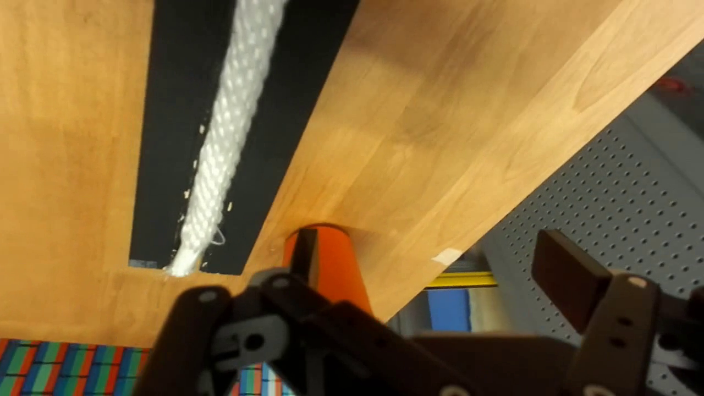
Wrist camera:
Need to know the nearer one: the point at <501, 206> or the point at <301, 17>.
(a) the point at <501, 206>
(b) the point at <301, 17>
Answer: (b)
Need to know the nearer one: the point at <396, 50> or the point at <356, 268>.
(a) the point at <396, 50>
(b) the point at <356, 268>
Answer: (a)
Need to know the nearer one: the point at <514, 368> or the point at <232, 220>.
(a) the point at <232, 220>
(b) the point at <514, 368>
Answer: (b)
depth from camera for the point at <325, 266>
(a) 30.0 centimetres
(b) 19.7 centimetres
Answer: (a)
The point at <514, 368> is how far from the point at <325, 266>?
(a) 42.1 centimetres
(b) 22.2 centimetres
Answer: (b)
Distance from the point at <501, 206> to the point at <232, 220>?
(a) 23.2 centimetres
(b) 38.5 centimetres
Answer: (a)
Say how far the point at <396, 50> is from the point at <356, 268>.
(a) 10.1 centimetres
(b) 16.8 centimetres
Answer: (b)
